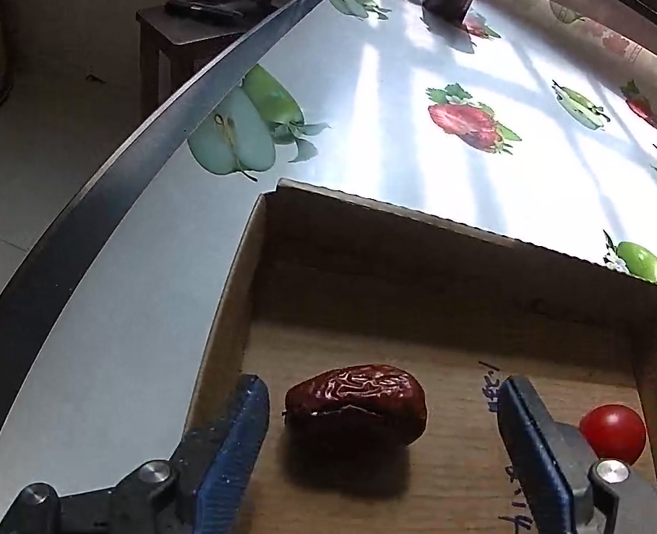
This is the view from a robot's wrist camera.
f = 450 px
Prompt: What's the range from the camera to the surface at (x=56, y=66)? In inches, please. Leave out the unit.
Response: 53.8

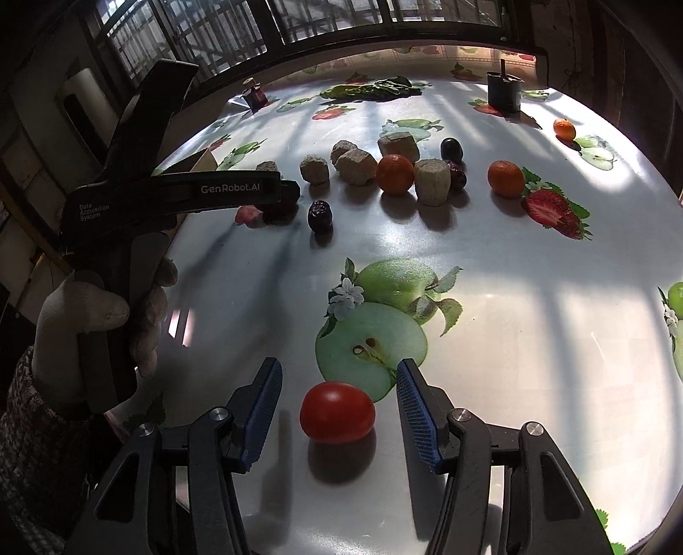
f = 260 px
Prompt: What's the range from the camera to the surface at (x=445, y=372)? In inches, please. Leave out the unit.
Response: 4.7

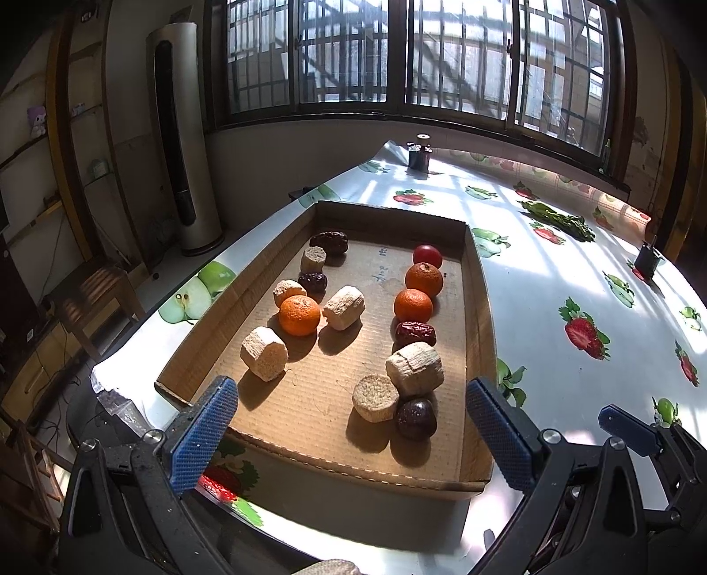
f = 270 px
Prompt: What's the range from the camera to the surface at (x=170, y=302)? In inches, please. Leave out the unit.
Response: 8.6

